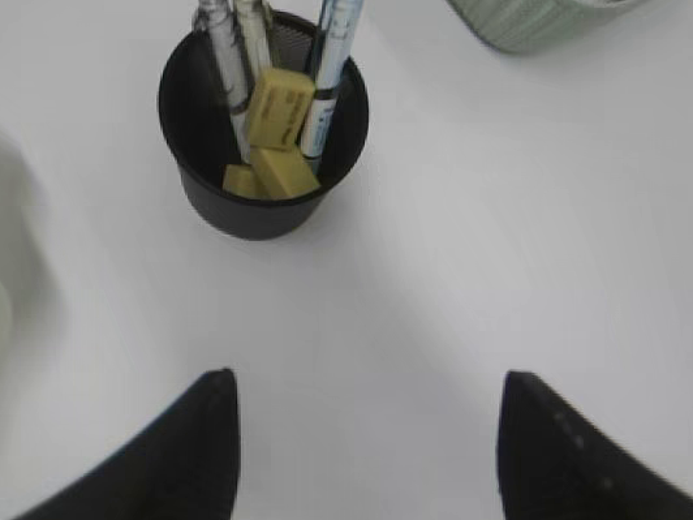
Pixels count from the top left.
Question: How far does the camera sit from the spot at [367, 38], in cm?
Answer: 36.6 centimetres or so.

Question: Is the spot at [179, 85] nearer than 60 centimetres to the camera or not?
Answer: yes

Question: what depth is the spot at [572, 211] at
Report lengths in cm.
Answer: Close to 37.8 centimetres.

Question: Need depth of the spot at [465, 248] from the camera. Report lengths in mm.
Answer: Close to 363 millimetres.

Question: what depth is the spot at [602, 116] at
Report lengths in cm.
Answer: 38.9 centimetres from the camera.

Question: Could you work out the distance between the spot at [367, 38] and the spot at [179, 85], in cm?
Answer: About 15.0 centimetres apart.

